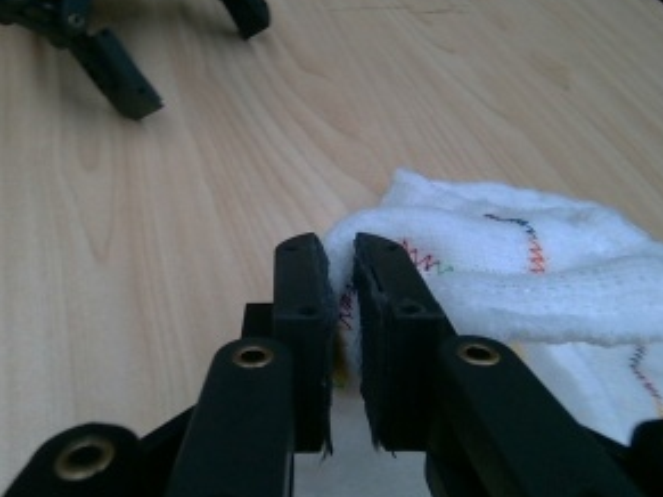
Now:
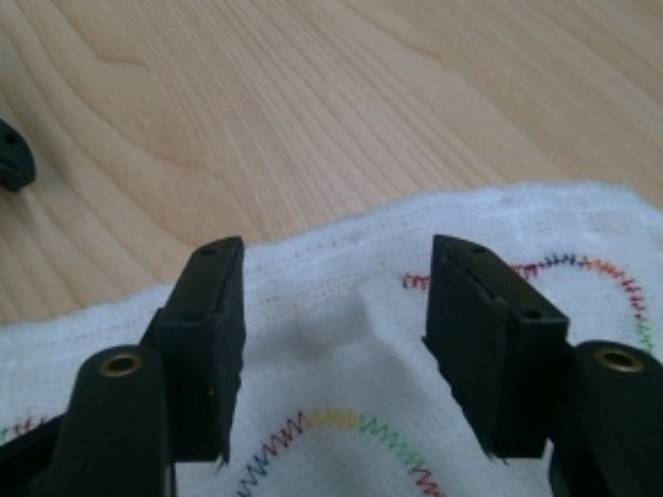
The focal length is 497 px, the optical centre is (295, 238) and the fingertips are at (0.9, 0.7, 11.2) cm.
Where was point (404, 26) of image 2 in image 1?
[490, 97]
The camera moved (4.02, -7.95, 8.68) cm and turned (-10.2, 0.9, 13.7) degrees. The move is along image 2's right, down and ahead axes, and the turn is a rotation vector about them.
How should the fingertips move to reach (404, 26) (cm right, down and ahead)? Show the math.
Match in image 1: (490, 97)
Lens distortion: small
With the camera's turn undone = (490, 97) rotated by (10.2, -0.9, -13.7) degrees = (443, -49)
Shift in y = -49 − 26 = -75 px
Pixels from centre = -49 − 238 = -287 px
Depth = (focal length × move down − pixels from centre × move ahead) / shift = (497 × (-7.95) − (-287) × 8.68) / (-75) = (-3951.15 − (-2491.16)) / (-75) = -1459.99 / (-75) = 19.5 cm
Right of the camera = (x − centre x) × depth / focal length = (404 − 295) × 19.5 / 497 = 4.3 cm
Down from the camera = (y − centre y) × depth / focal length = (26 − 238) × 19.5 / 497 = -8.3 cm
Offset = (right, down, depth) − fingertips = (4.3, -8.3, 19.5) − (0.9, 0.7, 11.2) = (3.4, -9.0, 8.3) cm
Between the fingers? no
